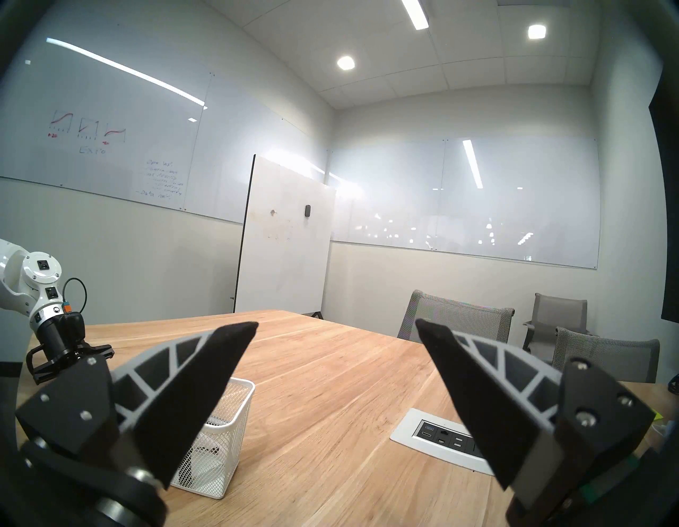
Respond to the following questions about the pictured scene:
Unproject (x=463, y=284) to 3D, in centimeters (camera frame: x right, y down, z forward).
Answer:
(123.2, 26.3, 241.2)

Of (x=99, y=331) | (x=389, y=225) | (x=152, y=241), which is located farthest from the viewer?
(x=389, y=225)

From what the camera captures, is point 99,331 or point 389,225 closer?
point 99,331

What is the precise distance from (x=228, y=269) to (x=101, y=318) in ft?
3.555

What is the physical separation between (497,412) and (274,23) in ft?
9.781

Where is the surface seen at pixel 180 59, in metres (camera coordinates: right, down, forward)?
(-1.217, -1.548, 1.714)

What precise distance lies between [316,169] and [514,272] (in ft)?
8.150

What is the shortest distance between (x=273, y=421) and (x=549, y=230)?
2627mm

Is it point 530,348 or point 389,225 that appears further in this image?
point 389,225

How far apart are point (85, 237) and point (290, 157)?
6.791 feet

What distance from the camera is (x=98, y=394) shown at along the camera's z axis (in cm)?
4.7

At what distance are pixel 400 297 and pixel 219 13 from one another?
3254 millimetres

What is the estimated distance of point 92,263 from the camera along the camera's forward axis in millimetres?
1460

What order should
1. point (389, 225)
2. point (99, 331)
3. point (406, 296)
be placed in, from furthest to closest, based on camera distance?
point (389, 225) > point (406, 296) > point (99, 331)

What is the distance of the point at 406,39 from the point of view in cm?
204.8

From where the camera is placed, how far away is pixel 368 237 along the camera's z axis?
3019mm

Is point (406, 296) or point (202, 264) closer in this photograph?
point (202, 264)

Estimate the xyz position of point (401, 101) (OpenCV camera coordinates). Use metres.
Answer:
(0.791, -1.850, 2.919)

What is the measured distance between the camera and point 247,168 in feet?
7.860

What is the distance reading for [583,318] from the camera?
1.730m

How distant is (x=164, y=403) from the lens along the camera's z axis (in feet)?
0.201

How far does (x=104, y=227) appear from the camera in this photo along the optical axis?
150.7 centimetres

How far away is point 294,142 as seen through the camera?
2.871 metres
